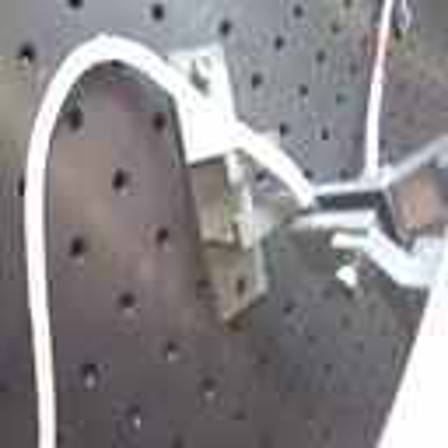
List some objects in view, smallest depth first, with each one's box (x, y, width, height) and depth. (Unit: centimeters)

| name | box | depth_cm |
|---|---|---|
| white cable | [24, 35, 291, 413] | 11.8 |
| metal screw | [192, 49, 25, 35] | 14.6 |
| metal bracket | [168, 46, 98, 276] | 15.2 |
| white cable | [364, 0, 32, 175] | 21.6 |

